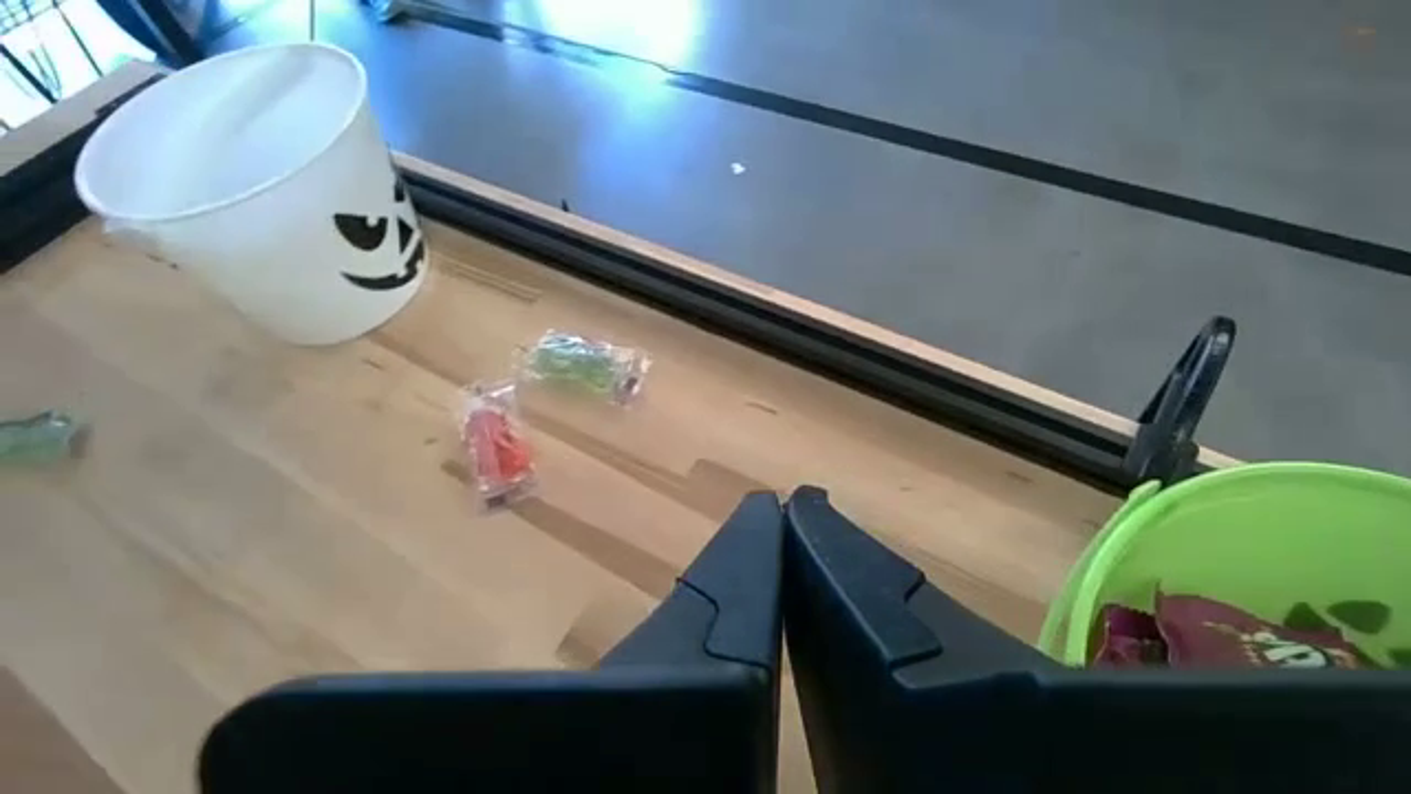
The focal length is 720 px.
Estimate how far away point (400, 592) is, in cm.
33.2
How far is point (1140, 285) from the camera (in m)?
1.482
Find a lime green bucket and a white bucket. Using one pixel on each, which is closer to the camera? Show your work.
Lime green bucket: pixel (1271, 537), depth ~ 21.3 cm
White bucket: pixel (237, 175), depth ~ 42.6 cm
Depths: 21.3 < 42.6
Closer: lime green bucket
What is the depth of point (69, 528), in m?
0.371
